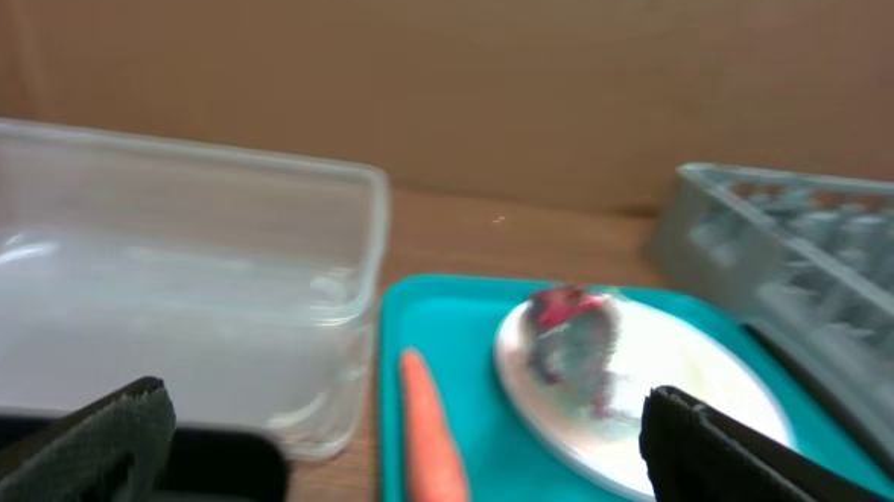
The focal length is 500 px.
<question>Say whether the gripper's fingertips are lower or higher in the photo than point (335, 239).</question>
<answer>lower</answer>
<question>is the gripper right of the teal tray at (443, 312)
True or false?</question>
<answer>false</answer>
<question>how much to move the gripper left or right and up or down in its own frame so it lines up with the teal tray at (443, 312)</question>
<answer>1 inch to the right; 7 inches down</answer>
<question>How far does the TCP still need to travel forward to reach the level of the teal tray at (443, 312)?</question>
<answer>10 inches</answer>
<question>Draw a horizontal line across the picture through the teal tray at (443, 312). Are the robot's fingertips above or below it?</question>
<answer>below</answer>
